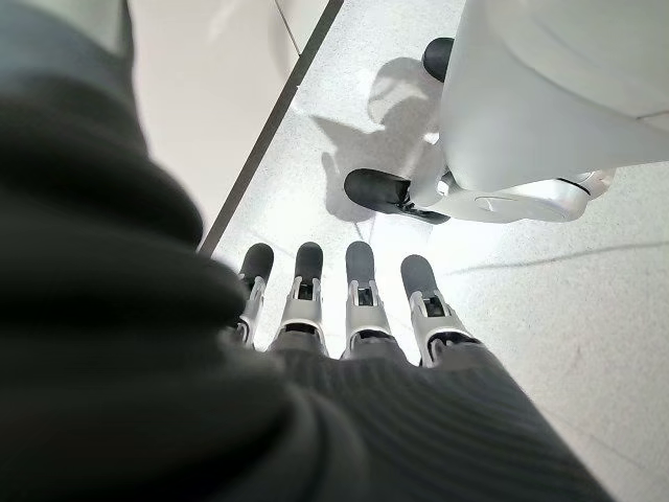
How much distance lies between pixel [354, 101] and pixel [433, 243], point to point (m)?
roughly 0.26 meters
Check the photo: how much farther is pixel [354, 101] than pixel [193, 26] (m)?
roughly 0.23 meters
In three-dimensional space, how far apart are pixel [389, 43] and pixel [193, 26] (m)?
roughly 0.35 meters
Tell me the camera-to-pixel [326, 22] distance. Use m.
roughly 0.51 meters
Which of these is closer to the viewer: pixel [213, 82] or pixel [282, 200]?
pixel [213, 82]
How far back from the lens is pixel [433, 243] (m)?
roughly 0.49 meters
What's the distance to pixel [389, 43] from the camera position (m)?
roughly 0.50 meters
